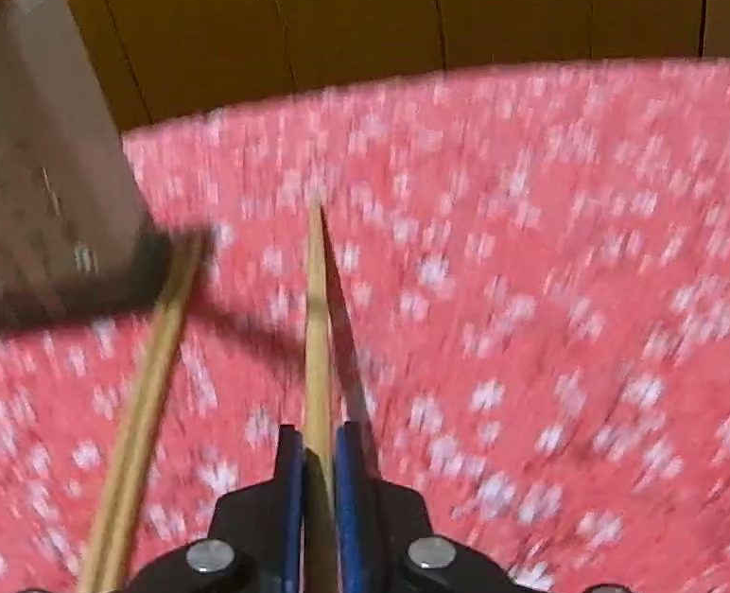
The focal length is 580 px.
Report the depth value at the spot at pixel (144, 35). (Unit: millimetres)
Estimated at 1200 millimetres.

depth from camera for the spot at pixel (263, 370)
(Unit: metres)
It's 0.212 metres away.

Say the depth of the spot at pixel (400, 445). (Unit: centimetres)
That's 18.2 centimetres.

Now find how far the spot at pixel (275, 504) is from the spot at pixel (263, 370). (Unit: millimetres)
Straight line: 123 millimetres.

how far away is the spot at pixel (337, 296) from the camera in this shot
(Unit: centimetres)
About 23.5 centimetres.

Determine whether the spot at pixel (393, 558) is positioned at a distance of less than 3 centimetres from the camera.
Nope

